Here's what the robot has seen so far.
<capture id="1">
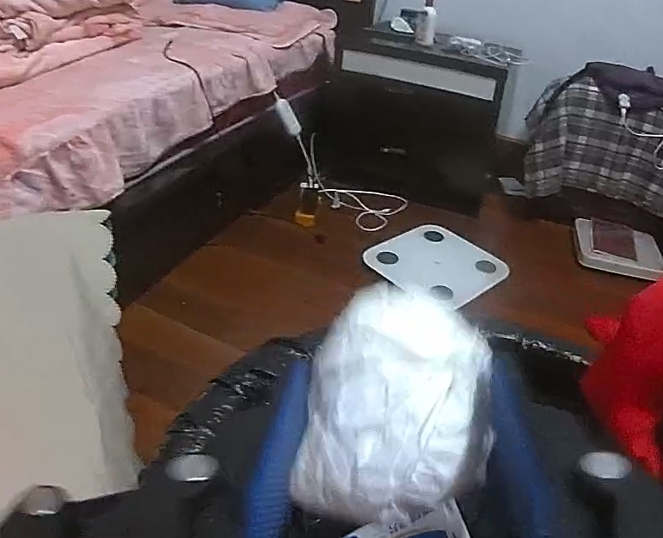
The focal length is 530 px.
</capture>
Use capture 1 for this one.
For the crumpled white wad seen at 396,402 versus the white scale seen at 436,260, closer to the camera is the crumpled white wad.
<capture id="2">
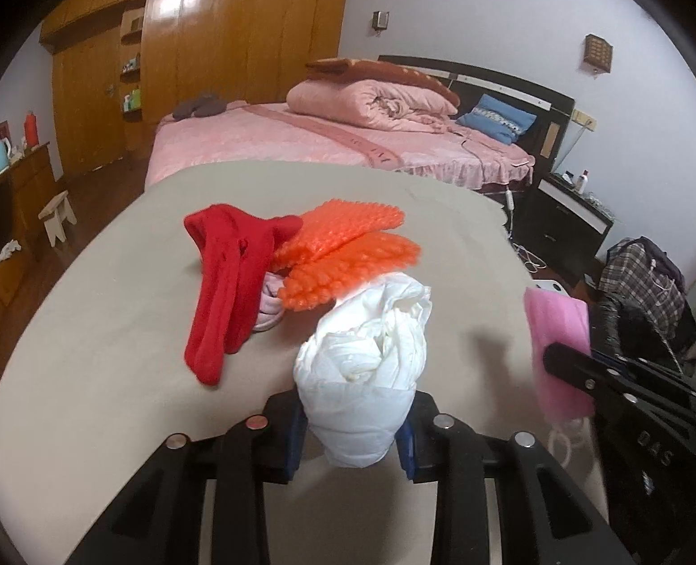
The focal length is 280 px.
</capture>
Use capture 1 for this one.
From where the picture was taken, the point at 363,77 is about 1441 mm away.
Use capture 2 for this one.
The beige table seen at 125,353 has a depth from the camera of 147 mm.
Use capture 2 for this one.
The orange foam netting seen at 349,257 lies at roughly 145 mm from the camera.
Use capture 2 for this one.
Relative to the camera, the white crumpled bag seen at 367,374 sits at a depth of 86 mm.
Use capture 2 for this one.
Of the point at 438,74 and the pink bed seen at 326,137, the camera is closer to the pink bed seen at 326,137.
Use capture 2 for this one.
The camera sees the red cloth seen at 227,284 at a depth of 138 mm.
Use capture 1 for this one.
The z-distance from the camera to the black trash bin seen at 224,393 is 267 mm.
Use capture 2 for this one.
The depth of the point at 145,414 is 121 mm.
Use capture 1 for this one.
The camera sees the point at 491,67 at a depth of 1266 mm.
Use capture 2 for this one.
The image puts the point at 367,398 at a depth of 78 mm.
